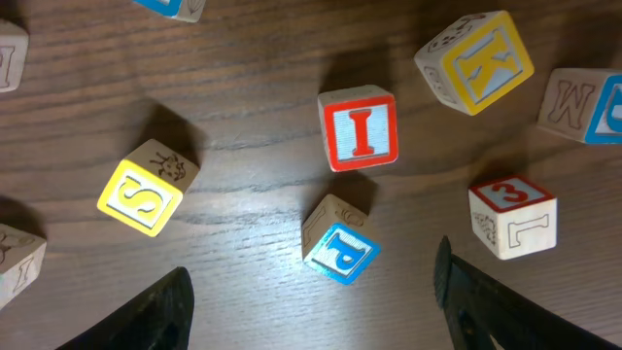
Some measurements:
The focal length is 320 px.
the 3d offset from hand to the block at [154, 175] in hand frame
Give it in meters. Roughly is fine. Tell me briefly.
0.07 m to the left, 0.01 m up and 0.05 m forward to get there.
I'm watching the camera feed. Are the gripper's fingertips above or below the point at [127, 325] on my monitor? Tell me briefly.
The gripper's fingertips appear above the point at [127, 325] in the picture.
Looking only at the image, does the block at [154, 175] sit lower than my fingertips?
No.
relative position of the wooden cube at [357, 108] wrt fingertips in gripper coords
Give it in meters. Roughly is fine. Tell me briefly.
Head 0.02 m to the right, 0.04 m up and 0.06 m forward.
